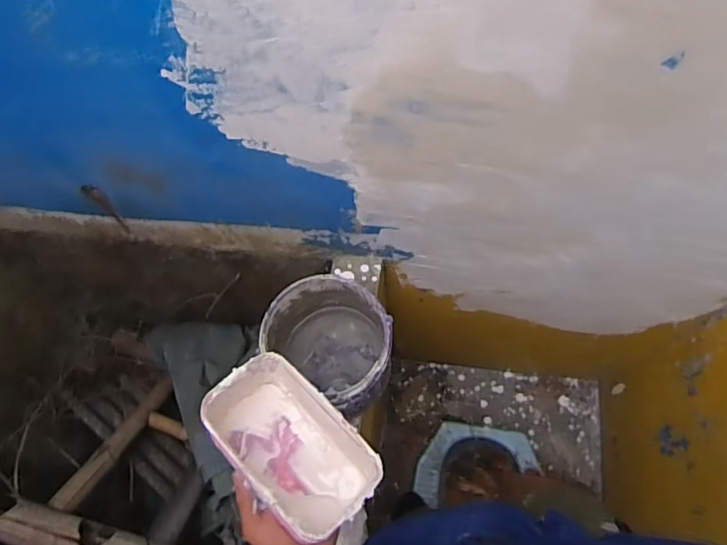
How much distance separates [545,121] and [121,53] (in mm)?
481

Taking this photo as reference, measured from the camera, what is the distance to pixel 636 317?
1.064 m

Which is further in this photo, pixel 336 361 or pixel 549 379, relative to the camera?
pixel 549 379

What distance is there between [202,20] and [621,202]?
0.575 meters

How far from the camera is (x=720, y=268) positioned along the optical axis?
0.841 metres

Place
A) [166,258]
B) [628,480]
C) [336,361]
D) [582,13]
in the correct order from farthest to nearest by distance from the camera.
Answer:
[628,480]
[166,258]
[336,361]
[582,13]

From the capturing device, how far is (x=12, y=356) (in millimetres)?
1143

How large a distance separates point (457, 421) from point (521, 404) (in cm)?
20.8

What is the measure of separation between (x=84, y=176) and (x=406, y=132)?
58.0 centimetres

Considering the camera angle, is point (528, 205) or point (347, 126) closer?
point (347, 126)

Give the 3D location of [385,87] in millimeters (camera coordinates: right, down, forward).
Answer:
(23, -202, 561)

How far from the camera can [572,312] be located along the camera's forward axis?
1.089 meters

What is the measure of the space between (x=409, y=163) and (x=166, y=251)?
637mm

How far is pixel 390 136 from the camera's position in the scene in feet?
2.081

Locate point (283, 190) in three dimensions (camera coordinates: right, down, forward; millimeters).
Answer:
(-127, -129, 805)

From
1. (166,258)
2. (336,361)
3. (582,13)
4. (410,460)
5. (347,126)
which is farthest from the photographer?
(410,460)

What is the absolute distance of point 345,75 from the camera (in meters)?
0.554

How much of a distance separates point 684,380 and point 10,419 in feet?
4.865

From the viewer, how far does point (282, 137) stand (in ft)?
2.187

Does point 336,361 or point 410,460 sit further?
point 410,460

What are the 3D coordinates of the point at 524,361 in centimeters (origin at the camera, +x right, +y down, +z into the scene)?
(50.1, 27.7, 161.9)

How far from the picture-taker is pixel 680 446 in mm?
1092

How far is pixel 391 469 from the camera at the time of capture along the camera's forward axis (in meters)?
1.539
